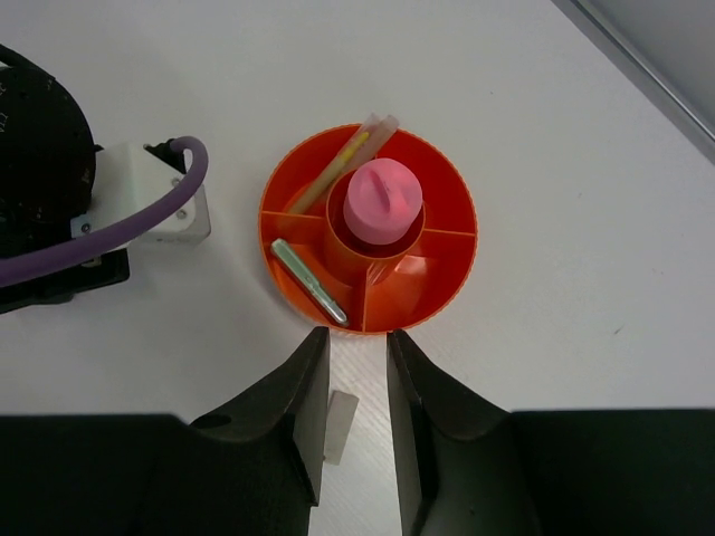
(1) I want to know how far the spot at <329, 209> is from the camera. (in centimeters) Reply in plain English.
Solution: The spot at <329, 209> has a depth from the camera of 27.0 cm.
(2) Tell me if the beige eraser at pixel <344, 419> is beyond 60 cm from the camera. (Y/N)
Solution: N.
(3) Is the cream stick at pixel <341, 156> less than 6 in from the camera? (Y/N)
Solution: N.
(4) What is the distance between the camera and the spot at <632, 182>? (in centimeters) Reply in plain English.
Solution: The z-distance from the camera to the spot at <632, 182> is 43.6 cm.
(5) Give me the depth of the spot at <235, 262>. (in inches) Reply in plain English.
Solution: From the viewpoint of this photo, the spot at <235, 262> is 14.6 in away.
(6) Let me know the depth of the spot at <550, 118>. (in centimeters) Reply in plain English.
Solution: From the lens, the spot at <550, 118> is about 43.9 cm away.
